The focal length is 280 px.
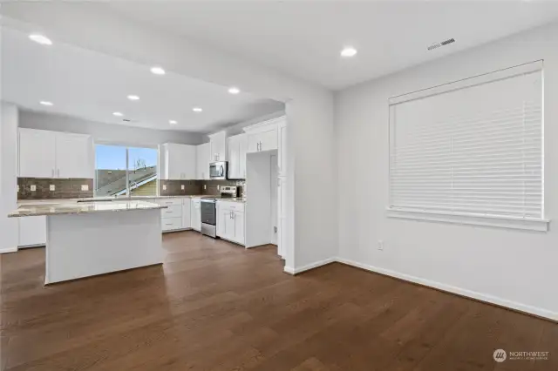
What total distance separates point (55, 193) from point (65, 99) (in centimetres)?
243

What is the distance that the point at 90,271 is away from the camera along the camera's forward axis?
3811 mm

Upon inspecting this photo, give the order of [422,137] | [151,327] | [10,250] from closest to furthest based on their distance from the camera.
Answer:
[151,327] → [422,137] → [10,250]

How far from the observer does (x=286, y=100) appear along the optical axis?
3.84 m

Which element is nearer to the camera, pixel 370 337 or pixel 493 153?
pixel 370 337

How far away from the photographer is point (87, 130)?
250 inches

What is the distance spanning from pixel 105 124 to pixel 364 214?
6236 mm

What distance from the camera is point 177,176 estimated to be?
747 centimetres

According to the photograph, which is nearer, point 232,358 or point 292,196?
point 232,358

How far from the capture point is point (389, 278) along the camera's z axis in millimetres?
3713

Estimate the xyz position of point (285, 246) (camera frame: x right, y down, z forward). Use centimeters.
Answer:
(10, 96, 438)

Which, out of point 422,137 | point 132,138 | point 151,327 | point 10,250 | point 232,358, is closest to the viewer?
point 232,358

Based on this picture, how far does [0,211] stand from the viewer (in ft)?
16.0

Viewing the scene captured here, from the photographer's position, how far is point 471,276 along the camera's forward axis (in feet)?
9.99

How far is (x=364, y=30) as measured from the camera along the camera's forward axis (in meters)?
2.65

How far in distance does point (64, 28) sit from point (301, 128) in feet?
8.89

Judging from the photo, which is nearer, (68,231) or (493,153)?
(493,153)

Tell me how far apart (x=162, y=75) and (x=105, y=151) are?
410 centimetres

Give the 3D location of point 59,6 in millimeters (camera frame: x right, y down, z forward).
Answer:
(-1672, -1366, 2111)

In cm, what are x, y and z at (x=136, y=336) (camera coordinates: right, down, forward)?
(-119, 126, 231)

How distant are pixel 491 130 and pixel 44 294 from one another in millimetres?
5269

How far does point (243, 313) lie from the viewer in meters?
2.75

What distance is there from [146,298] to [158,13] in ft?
9.38
